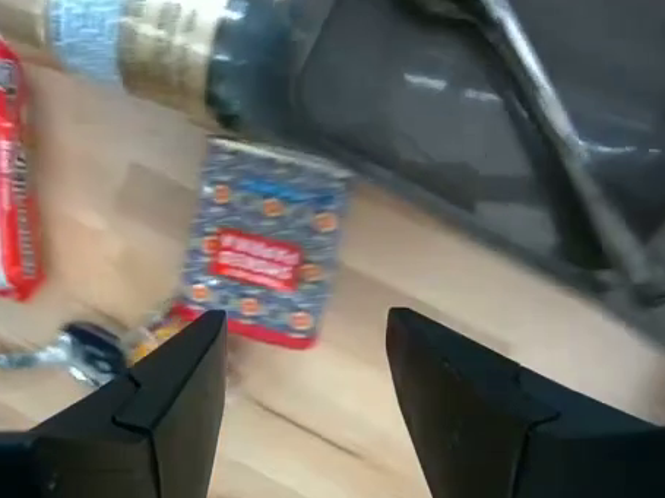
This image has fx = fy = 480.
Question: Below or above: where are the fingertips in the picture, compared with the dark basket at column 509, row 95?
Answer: below

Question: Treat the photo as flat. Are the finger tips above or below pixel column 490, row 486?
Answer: above

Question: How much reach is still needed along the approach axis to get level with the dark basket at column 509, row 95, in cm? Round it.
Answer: about 13 cm

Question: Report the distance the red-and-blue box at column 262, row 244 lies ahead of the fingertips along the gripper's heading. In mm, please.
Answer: about 92 mm

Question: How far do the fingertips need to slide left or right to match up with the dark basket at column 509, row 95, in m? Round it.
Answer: 0.10 m to the right

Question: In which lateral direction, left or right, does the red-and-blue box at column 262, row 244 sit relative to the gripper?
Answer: left

